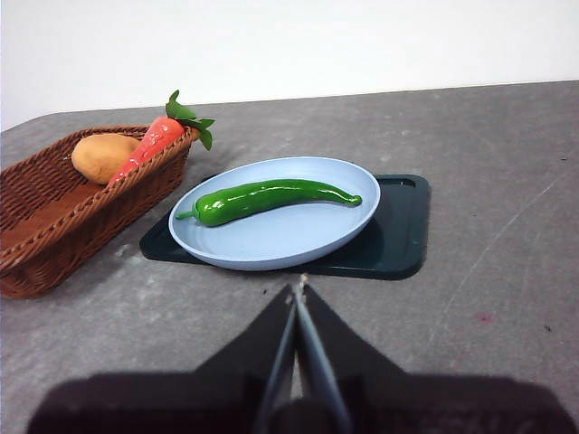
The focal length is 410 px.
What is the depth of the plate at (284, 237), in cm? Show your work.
True size ≈ 18.7 cm
Edges: (172, 236), (379, 191)
Size in pixels = √((379 − 172)² + (236 − 191)²) = 212 px
Depth = focal length × true size / size in pixels = 410 × 18.7 / 212 = 36.2 cm
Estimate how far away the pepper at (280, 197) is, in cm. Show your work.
True size ≈ 14.5 cm
Edges: (192, 210), (340, 189)
Size in pixels = √((340 − 192)² + (210 − 189)²) = 149 px
Depth = focal length × true size / size in pixels = 410 × 14.5 / 149 = 39.9 cm
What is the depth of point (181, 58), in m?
0.768
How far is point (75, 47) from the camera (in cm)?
80.8
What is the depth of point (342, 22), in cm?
66.2
